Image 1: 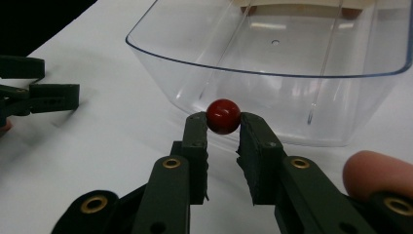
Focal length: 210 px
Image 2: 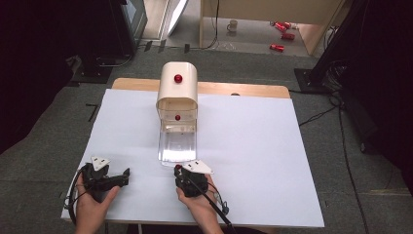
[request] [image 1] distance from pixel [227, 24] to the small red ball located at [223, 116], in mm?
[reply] Roughly 167 millimetres.
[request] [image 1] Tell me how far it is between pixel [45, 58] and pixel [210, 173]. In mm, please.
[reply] Estimated: 291 millimetres.
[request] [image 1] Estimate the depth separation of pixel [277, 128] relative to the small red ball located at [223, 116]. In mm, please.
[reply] Pixel [277, 128] sits 52 millimetres further back.
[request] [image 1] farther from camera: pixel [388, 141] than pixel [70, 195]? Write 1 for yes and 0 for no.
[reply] 0
